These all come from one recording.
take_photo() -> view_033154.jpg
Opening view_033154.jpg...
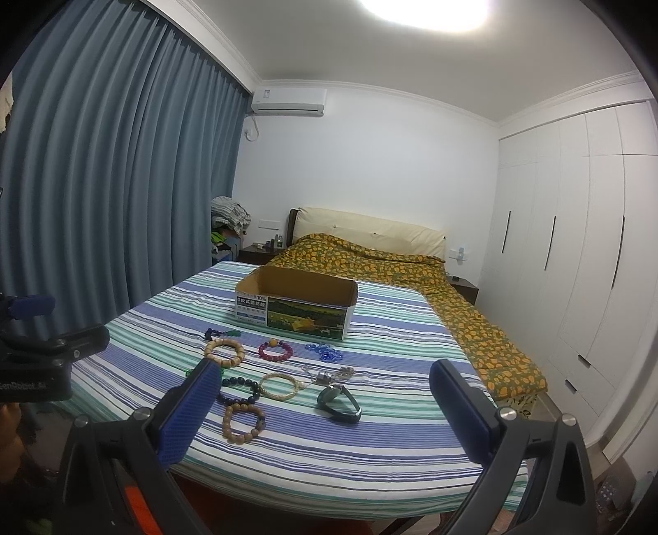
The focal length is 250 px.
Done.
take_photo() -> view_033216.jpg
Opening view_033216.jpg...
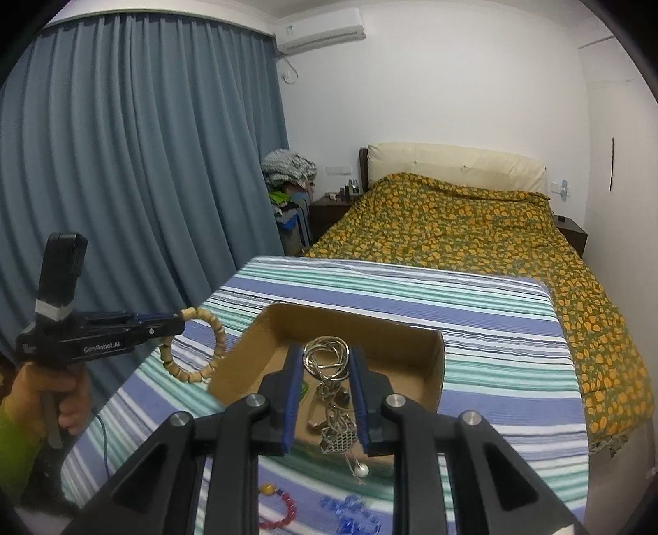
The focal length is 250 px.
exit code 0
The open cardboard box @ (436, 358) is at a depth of 0.31 m.
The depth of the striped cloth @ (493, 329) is 0.41 m.
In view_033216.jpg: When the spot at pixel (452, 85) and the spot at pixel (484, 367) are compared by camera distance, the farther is the spot at pixel (452, 85).
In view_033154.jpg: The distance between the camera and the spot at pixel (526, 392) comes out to 0.83 m.
